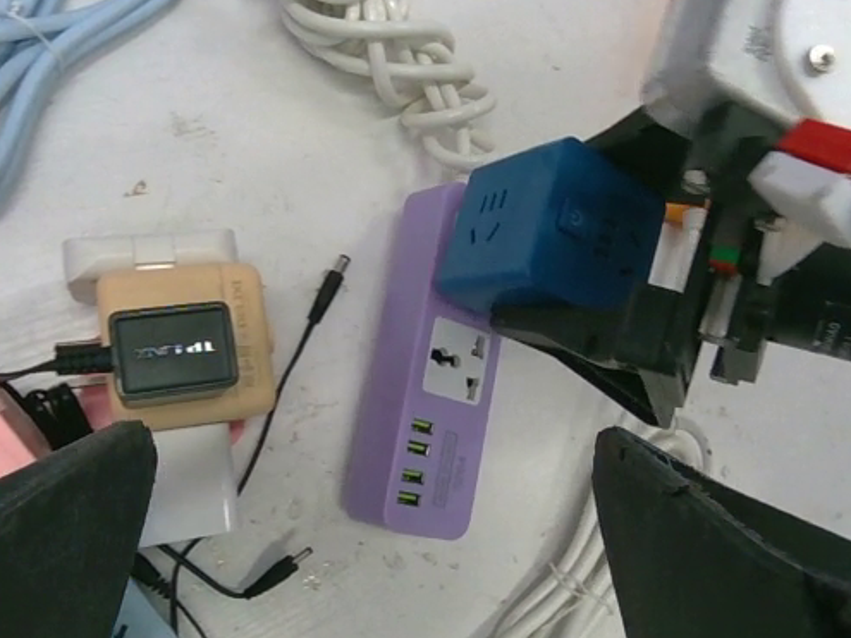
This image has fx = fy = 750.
Locate the black adapter first; is the purple power strip on its left or right side in the image?
A: left
B: right
B

Which way does the black adapter need to move relative to the camera to reach the purple power strip, farther or closer?
A: closer
B: farther
B

